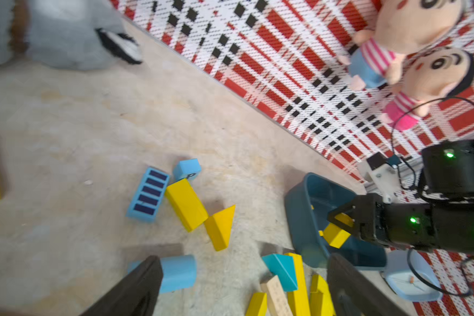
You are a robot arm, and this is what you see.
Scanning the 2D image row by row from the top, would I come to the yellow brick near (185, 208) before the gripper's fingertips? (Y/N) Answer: Y.
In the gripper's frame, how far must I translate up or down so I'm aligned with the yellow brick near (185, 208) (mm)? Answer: The up/down offset of the yellow brick near (185, 208) from the tool axis, in the gripper's own frame, is 66 mm down.
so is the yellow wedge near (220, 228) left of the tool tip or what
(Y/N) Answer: Y.
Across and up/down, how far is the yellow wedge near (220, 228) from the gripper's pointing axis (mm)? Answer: To line the gripper up with the yellow wedge near (220, 228) in its own frame, it should move 29 mm left and 89 mm down.
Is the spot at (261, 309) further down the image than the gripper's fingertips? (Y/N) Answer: Y.
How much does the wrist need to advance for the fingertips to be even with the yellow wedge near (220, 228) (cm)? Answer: 11 cm or so.
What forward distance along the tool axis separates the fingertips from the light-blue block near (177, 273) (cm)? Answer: The light-blue block near (177, 273): 5 cm.
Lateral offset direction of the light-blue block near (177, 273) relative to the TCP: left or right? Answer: That's left.
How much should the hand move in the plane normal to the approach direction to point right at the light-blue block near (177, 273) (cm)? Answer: Move the gripper 6 cm left and 9 cm down.
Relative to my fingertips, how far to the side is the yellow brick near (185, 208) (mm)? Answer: I'd say 73 mm left.
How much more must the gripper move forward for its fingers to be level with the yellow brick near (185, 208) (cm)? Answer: That'd be 12 cm.
